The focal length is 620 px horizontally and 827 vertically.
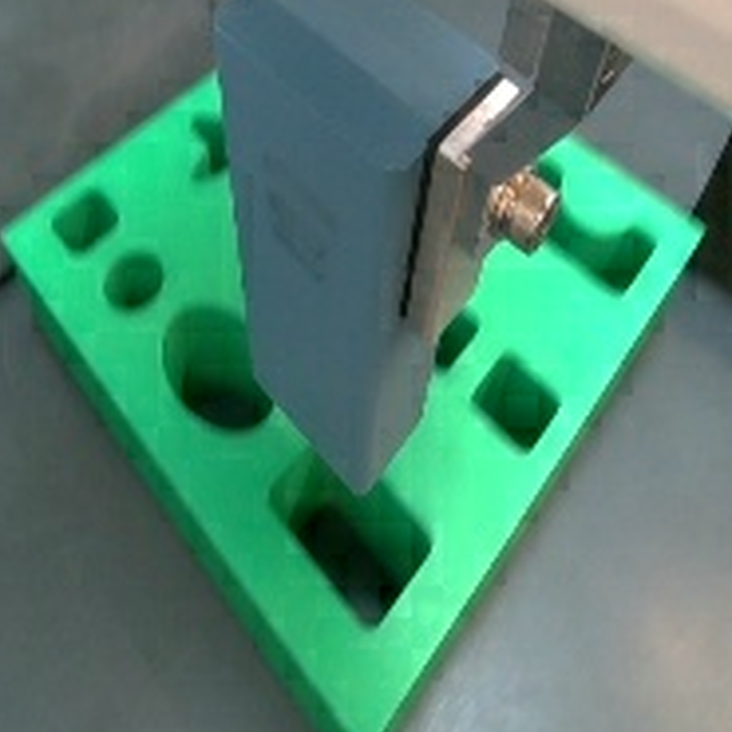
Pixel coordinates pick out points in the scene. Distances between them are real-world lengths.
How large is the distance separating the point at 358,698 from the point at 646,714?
12.4cm

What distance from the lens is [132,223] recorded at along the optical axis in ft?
0.916

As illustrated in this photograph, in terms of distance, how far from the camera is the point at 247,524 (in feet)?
0.719

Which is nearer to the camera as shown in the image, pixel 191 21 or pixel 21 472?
pixel 21 472

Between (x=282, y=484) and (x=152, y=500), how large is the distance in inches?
3.01

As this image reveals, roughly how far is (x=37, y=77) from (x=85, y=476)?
175 mm

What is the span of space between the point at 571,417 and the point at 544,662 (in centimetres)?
7.4

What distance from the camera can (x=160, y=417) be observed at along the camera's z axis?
235mm

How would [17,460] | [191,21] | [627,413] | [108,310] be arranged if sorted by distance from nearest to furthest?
1. [108,310]
2. [17,460]
3. [627,413]
4. [191,21]

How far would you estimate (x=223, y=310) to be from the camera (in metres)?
0.263

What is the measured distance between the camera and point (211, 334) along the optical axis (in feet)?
0.896

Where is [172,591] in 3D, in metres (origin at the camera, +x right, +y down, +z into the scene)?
(-0.082, 0.071, 0.257)

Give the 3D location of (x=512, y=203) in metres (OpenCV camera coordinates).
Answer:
(0.027, -0.023, 0.118)

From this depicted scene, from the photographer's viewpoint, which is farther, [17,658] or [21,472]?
[21,472]

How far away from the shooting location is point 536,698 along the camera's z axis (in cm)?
25.0

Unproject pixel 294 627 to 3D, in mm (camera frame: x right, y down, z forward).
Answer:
(-24, 64, 205)

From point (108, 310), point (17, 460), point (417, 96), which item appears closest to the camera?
point (417, 96)

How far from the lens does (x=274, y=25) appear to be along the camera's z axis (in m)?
0.124

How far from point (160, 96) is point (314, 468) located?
22.6 cm

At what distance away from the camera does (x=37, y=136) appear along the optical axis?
32.7cm

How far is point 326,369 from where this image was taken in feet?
0.534

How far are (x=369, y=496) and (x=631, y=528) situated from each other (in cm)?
12.2

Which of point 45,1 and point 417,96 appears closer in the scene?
point 417,96
